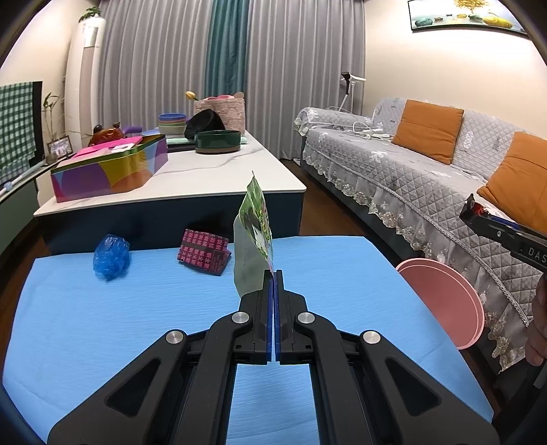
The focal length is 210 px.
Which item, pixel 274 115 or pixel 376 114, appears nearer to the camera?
pixel 376 114

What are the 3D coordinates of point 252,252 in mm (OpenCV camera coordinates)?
(-12, 16, 119)

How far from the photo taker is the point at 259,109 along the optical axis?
1889mm

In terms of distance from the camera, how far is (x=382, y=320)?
23.5cm

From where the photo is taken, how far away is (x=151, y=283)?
0.874ft

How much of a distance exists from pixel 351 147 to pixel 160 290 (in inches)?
42.50

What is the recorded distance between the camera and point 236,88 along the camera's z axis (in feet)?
5.576

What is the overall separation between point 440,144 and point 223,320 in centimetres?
143.0

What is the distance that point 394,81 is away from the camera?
1.415m

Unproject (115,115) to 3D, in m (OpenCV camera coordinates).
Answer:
(-1.615, -1.101, 1.475)

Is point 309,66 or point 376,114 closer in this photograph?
point 376,114

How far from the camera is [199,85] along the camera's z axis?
1.620 metres

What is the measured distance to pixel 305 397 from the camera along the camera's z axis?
0.154 m

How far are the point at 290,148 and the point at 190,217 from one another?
2.037m

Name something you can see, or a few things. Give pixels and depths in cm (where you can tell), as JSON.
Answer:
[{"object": "green panda pouch", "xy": [258, 219], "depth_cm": 12.3}, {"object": "blue bag", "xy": [111, 257], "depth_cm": 25.1}, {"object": "desk", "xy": [103, 325]}]

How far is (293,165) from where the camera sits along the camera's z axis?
206.1 centimetres

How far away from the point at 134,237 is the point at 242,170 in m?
0.247

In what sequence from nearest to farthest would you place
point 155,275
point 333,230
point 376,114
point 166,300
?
1. point 166,300
2. point 155,275
3. point 333,230
4. point 376,114
